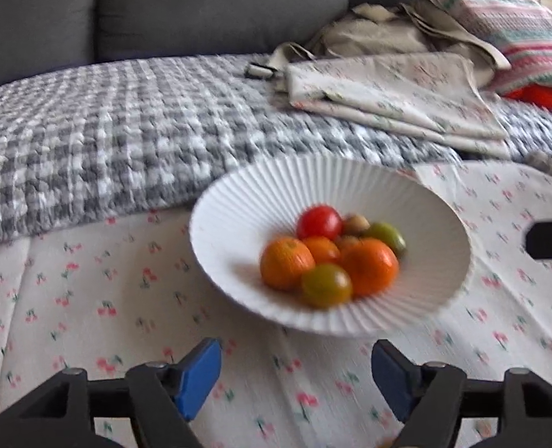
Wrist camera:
**Question:** Where in the image can you see the wide white ribbed ceramic bowl?
**Answer:** (239, 203)

**Question:** If you measured from the camera, would pixel (93, 356) or the grey-and-white checked quilt at (105, 136) be closer?
**Answer:** pixel (93, 356)

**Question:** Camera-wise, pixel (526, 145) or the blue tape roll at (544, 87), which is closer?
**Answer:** no blue tape roll in this image

